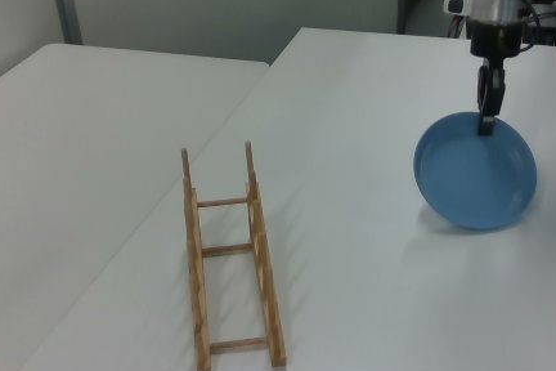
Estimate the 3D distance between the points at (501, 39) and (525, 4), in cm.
5.9
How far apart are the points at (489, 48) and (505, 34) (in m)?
0.029
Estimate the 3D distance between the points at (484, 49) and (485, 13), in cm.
5.4
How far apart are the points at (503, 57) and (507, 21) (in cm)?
5.3
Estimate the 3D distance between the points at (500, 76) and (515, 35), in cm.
6.4
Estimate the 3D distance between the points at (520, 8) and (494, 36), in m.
0.053
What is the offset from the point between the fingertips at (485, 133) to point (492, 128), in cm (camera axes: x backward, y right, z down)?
2.3, 0.4, -0.5
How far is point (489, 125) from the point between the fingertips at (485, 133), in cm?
2.5
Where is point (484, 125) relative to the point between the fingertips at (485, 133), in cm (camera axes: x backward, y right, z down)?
2.2, -0.9, -0.9
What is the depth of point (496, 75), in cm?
120.2
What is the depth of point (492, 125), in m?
1.258
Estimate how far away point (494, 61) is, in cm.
119.8
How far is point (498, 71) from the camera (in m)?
1.203
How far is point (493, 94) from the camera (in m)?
1.200
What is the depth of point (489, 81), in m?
1.215
